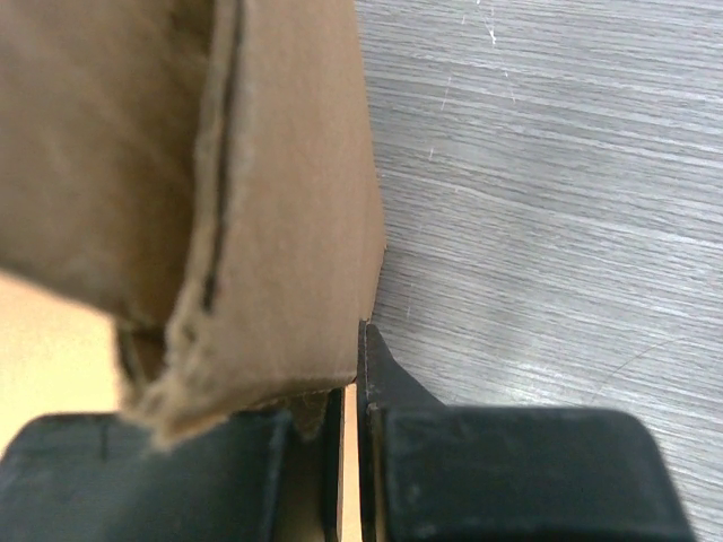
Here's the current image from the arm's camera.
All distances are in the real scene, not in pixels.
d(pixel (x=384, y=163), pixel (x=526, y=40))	8.2 cm
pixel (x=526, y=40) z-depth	19.4 cm
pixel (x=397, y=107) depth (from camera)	20.4 cm
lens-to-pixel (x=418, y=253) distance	20.3 cm
